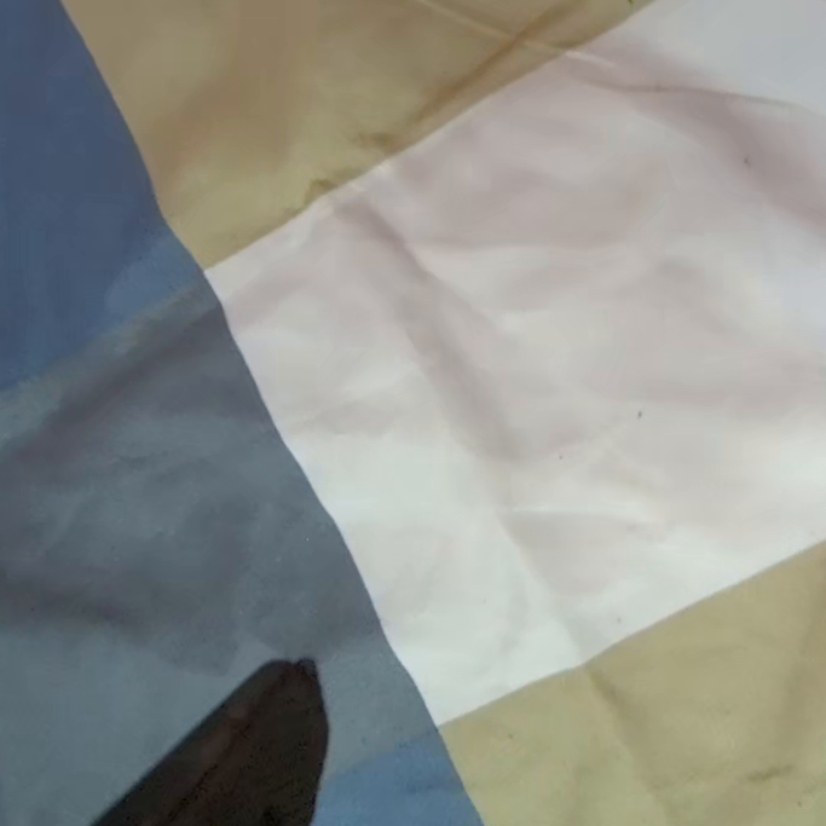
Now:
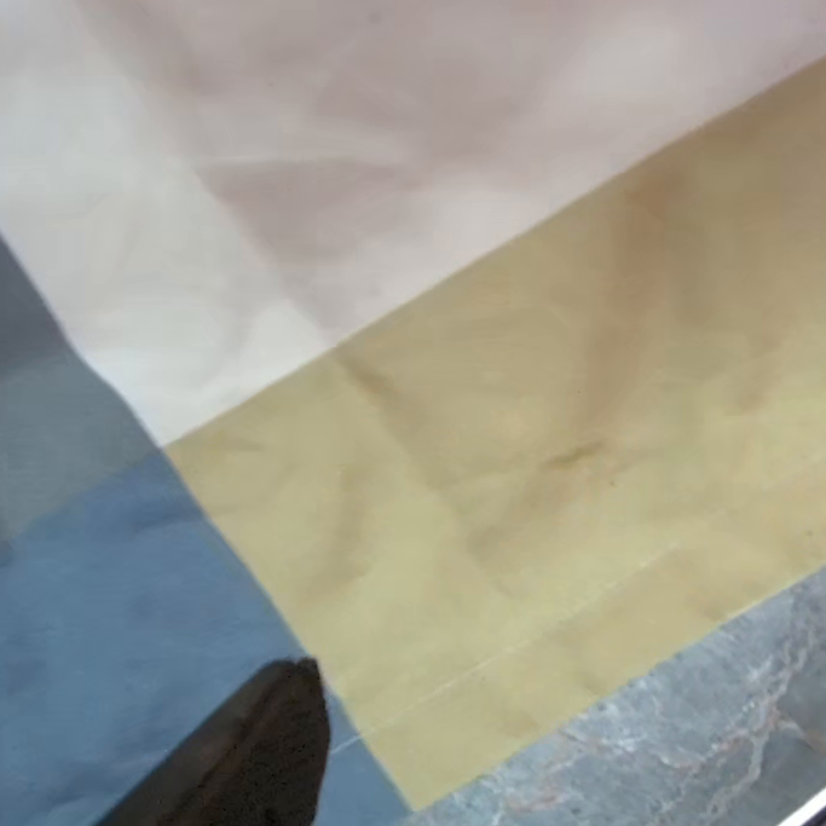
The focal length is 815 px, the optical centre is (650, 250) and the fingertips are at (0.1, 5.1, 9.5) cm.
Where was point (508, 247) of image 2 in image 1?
[724, 593]
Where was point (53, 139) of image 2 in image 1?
[399, 483]
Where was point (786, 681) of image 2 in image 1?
out of view
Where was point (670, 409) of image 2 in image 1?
out of view
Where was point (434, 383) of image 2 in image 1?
[658, 698]
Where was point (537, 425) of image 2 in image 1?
[738, 743]
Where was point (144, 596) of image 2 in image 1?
out of view
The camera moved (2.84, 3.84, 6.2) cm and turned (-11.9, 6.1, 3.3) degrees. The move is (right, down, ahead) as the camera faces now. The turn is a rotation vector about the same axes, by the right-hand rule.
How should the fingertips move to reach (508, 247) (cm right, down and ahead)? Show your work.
In image 1: (724, 593)
Lens distortion: small, but non-square pixels can throw off triangulation
Depth ≈ 16.5 cm
Right of the camera = (x - centre x) · depth / focal length = (508 - 650) · 16.5 / 815 = -2.9 cm
Down from the camera = (y - centre y) · depth / focal length = (247 - 250) · 16.5 / 815 = -0.1 cm
From the fingertips = (right, down, depth) - fingertips = (-2.9, -0.1, 16.5) - (0.1, 5.1, 9.5) = (-3.0, -5.2, 7.0) cm
If I closed now, would that point be between the fingertips? no
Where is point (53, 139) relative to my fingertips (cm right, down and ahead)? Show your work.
In image 1: (399, 483)
Lens distortion: small
Without the rotation = (399, 483) rotated by (11.9, -6.1, -3.3) degrees = (321, 329)
Shift in x = 321 - 53 = 268 px
Pixels from centre = 321 - 650 = -329 px
Depth = (focal length · move right - pixels from centre · move ahead) / shift = (815 · 2.84 - (-329) · 6.2) / 268 = (2314.6 - (-2039.8)) / 268 = 4354.4 / 268 = 16.2 cm
Right of the camera ≈ -11.9 cm
Down from the camera ≈ -2.0 cm
From the fingertips = (right, down, depth) - fingertips = (-11.9, -2.0, 16.2) - (0.1, 5.1, 9.5) = (-12.0, -7.1, 6.7) cm
If I closed now, would that point be between the fingertips? no
